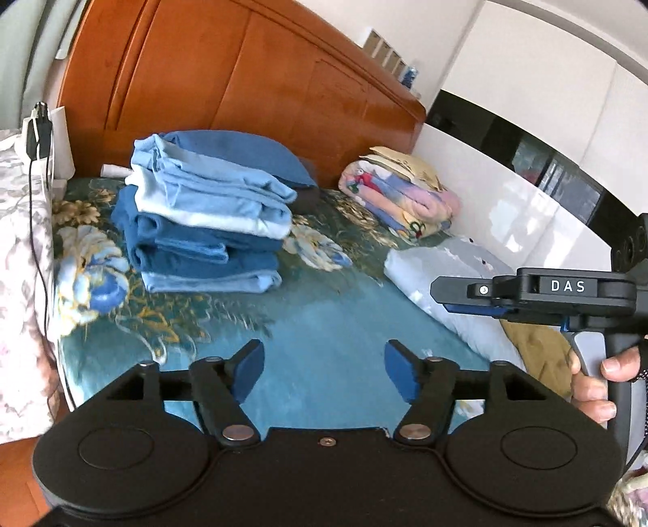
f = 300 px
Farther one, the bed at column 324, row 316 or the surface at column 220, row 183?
the bed at column 324, row 316
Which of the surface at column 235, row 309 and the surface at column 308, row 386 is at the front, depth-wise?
the surface at column 308, row 386
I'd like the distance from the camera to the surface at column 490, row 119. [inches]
61.7 inches
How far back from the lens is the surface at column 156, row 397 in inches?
2.6 inches
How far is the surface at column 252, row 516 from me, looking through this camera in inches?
1.5 inches
